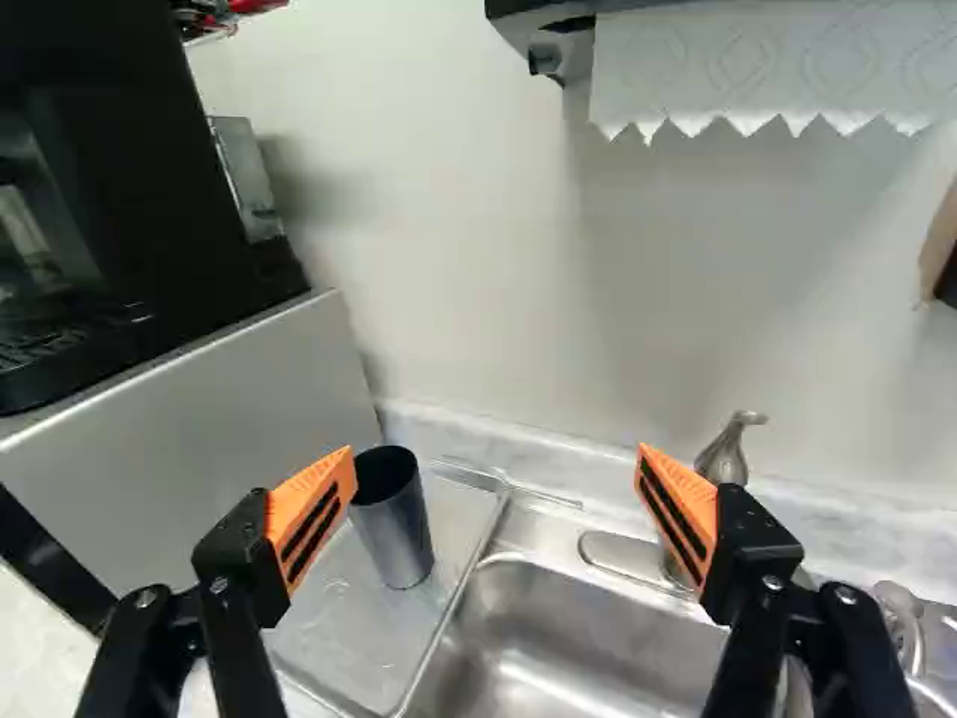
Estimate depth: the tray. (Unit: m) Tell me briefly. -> About 0.407 m from the camera.
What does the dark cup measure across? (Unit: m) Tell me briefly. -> Just about 0.075 m.
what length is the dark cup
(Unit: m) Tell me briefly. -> 0.183 m end to end.
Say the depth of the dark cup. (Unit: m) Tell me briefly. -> Somewhere near 0.379 m.
